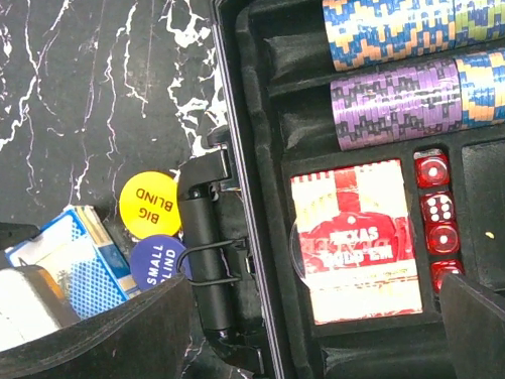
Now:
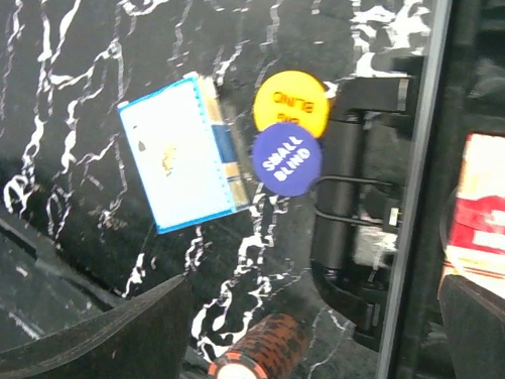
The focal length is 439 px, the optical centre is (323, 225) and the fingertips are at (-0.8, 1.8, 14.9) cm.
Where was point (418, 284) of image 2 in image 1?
[290, 316]
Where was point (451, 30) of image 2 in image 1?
[240, 103]
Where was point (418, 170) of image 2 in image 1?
[252, 218]
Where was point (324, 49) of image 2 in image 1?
[160, 144]
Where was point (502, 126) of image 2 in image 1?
[315, 164]
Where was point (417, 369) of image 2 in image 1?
out of view
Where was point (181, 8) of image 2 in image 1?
[27, 142]
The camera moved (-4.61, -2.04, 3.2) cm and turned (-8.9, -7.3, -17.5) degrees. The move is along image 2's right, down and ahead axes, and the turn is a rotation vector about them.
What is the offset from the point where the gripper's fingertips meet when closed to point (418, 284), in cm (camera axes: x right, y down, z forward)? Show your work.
Match in image 1: (290, 316)
Lens distortion: small
With the camera's turn undone = (290, 316) rotated by (8.9, 7.3, 17.5) degrees = (330, 242)
Parallax in x = 330 - 418 = -88 px
Pixels from centre = 330 - 323 = 7 px
Depth = (focal length * move right - pixels from centre * move ahead) / parallax = (439 * (-4.61) - 7 * 3.2) / (-88) = (-2023.79 - 22.4) / (-88) = -2046.19 / (-88) = 23.3 cm
Right of the camera = (x - centre x) * depth / focal length = (418 - 323) * 23.3 / 439 = 5.0 cm
Down from the camera = (y - centre y) * depth / focal length = (284 - 225) * 23.3 / 439 = 3.1 cm
Offset = (right, down, depth) - fingertips = (5.0, 3.1, 23.3) - (-0.8, 1.8, 14.9) = (5.8, 1.3, 8.4) cm
If I closed now, would that point be between the fingertips? no
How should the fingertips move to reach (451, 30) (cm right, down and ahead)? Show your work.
Match in image 1: (240, 103)
Lens distortion: small
With the camera's turn undone = (240, 103) rotated by (8.9, 7.3, 17.5) degrees = (346, 16)
Parallax in x = 346 - 451 = -105 px
Pixels from centre = 346 - 323 = 23 px
Depth = (focal length * move right - pixels from centre * move ahead) / parallax = (439 * (-4.61) - 23 * 3.2) / (-105) = (-2023.79 - 73.6) / (-105) = -2097.39 / (-105) = 20.0 cm
Right of the camera = (x - centre x) * depth / focal length = (451 - 323) * 20.0 / 439 = 5.8 cm
Down from the camera = (y - centre y) * depth / focal length = (30 - 225) * 20.0 / 439 = -8.9 cm
Offset = (right, down, depth) - fingertips = (5.8, -8.9, 20.0) - (-0.8, 1.8, 14.9) = (6.6, -10.7, 5.1) cm
If I closed now, would that point be between the fingertips? no
